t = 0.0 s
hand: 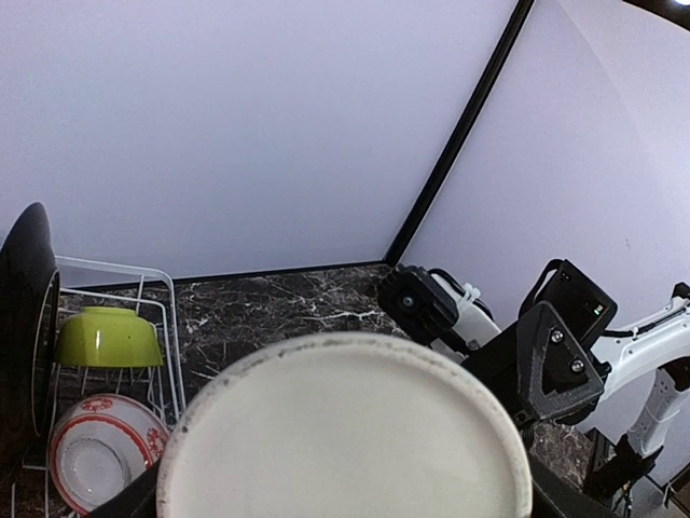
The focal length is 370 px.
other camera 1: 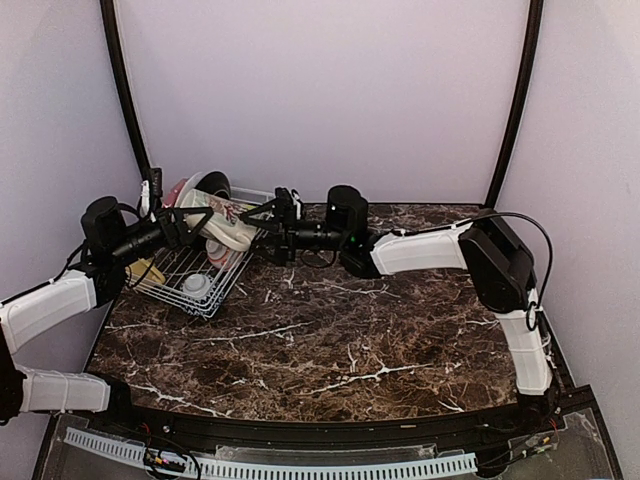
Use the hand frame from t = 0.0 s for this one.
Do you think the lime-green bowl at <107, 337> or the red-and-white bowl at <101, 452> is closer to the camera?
red-and-white bowl
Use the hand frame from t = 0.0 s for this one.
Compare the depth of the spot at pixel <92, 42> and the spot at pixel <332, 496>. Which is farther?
spot at pixel <92, 42>
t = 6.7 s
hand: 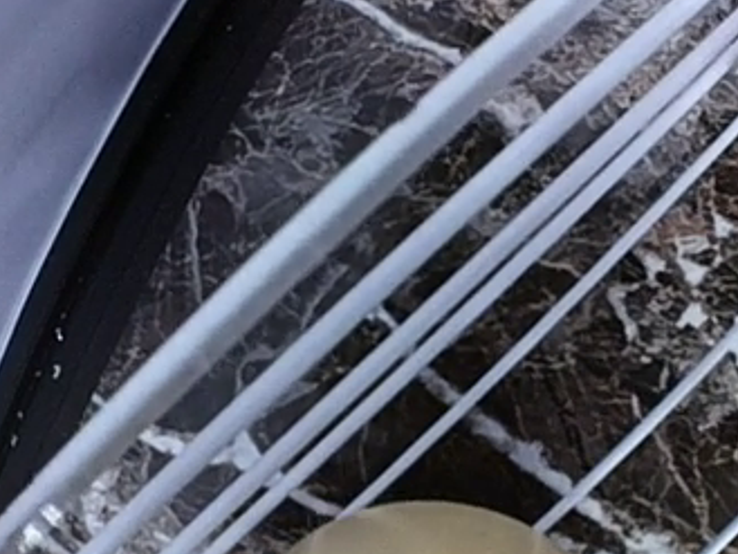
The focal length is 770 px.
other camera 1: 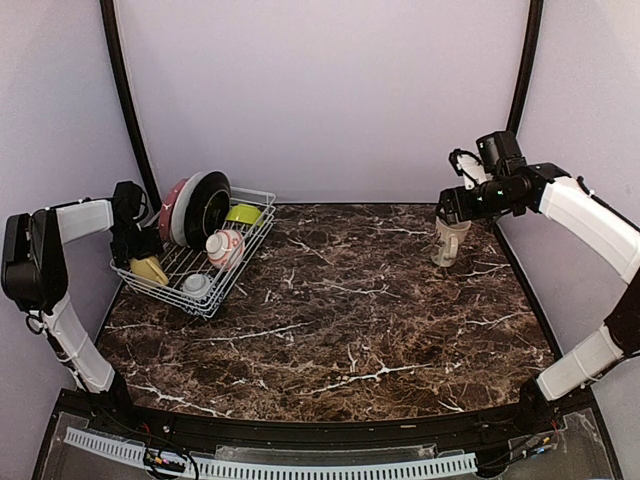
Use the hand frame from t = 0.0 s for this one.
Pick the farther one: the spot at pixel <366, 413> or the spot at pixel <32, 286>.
spot at pixel <32, 286>
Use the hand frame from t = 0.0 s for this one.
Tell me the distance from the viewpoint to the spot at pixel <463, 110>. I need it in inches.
34.3
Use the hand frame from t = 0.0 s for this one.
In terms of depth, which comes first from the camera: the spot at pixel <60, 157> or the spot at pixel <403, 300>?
spot at pixel <403, 300>
